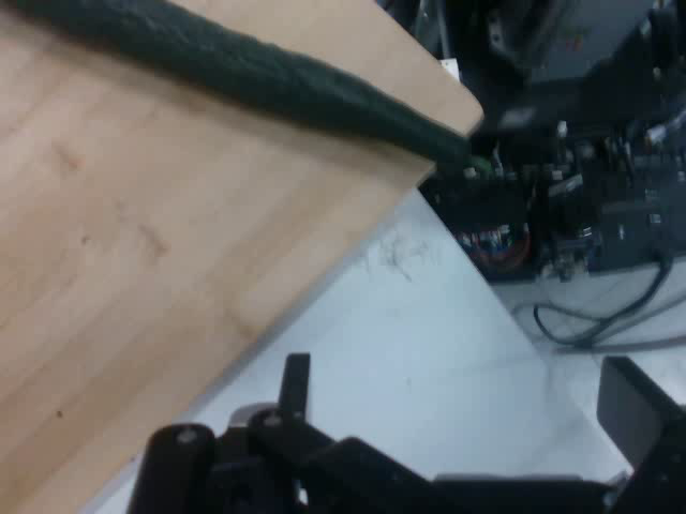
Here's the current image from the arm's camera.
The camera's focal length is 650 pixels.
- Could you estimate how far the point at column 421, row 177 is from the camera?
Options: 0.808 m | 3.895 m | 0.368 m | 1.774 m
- 0.368 m
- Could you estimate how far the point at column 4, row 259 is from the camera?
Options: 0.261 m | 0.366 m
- 0.366 m
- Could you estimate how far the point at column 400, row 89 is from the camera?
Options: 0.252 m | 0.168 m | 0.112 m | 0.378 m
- 0.378 m
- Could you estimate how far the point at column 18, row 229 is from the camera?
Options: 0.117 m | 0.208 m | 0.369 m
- 0.369 m
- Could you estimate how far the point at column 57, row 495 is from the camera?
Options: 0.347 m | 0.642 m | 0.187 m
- 0.347 m
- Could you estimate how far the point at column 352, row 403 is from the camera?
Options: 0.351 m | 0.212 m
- 0.351 m
